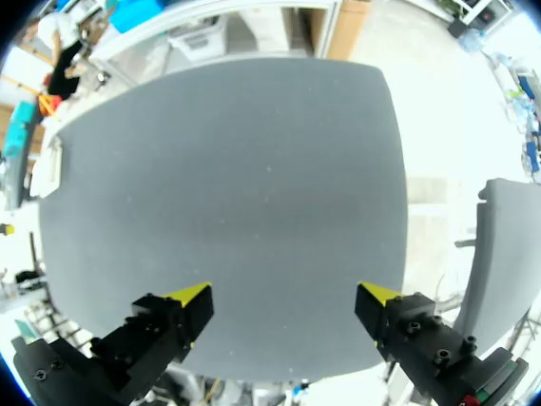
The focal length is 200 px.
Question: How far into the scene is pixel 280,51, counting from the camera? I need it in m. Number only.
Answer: 0.984

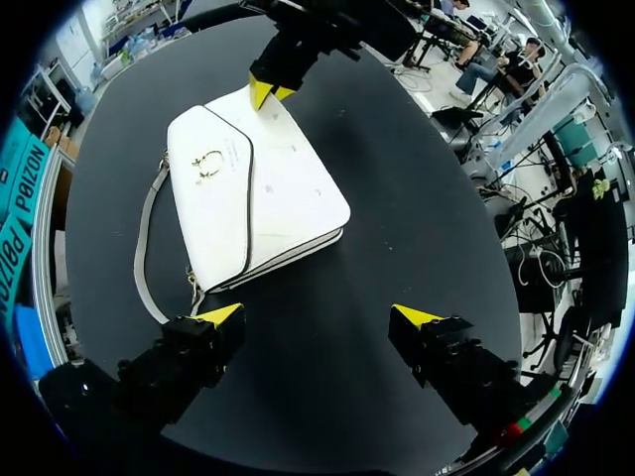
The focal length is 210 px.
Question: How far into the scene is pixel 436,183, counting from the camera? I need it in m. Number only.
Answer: 0.239

